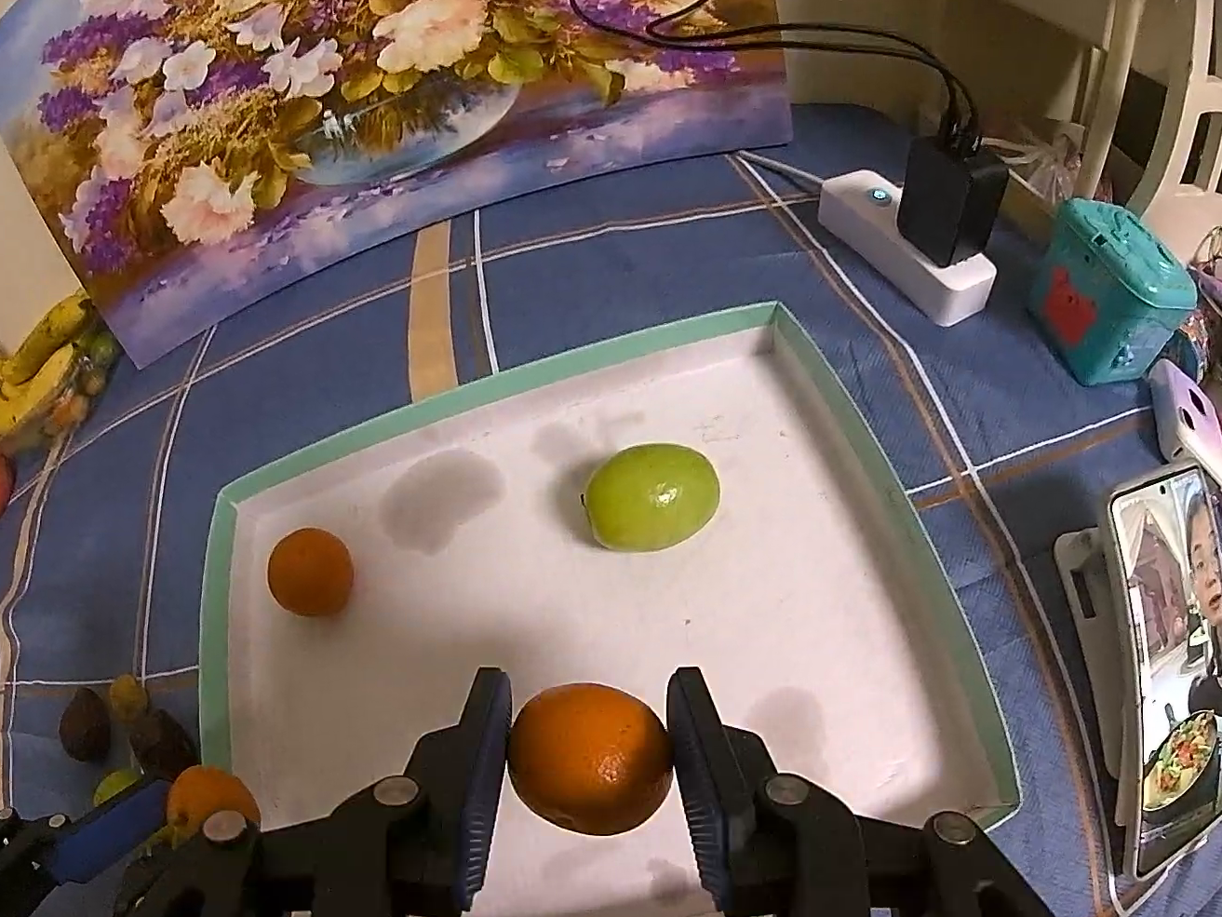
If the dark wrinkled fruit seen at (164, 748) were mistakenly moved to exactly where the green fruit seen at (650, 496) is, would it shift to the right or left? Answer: right
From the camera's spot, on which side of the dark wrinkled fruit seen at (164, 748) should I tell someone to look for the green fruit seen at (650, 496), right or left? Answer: right
